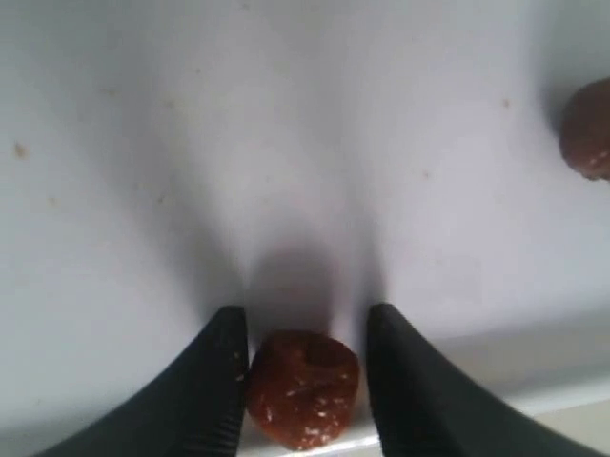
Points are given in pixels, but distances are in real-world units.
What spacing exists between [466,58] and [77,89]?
3.56 inches

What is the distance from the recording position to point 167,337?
121mm

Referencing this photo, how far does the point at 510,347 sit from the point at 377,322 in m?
0.04

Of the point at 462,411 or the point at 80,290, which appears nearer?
the point at 462,411

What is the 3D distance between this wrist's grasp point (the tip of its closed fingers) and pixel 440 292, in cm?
3.6

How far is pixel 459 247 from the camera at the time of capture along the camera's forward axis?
0.388ft

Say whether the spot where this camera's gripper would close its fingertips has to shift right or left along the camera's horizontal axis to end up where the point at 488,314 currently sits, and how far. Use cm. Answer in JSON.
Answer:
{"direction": "right", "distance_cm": 4.6}

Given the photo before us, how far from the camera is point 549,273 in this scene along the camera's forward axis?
120 millimetres

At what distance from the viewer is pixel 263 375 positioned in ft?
0.37

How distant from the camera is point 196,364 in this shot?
0.09 m

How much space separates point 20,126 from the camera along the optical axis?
11.0 cm

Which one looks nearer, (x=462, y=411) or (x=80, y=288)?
(x=462, y=411)

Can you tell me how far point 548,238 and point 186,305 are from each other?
0.09m

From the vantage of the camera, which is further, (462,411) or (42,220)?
(42,220)

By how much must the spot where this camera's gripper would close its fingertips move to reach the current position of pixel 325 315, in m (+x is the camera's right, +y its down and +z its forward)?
(0.004, -0.007, 0.000)

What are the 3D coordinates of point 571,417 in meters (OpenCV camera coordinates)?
(0.071, 0.055, 0.125)

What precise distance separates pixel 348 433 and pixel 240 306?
0.04 metres

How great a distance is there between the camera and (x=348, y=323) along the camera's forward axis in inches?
4.77

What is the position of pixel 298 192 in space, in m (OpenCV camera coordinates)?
(-0.001, -0.005, 0.115)

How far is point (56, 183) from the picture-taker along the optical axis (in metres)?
0.11

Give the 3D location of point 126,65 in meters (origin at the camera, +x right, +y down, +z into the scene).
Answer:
(-0.041, -0.034, 0.109)

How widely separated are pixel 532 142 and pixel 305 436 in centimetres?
8.8

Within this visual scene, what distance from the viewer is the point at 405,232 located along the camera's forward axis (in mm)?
117

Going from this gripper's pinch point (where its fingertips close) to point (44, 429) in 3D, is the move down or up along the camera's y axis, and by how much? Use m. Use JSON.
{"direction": "down", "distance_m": 0.024}

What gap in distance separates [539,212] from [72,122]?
0.11m
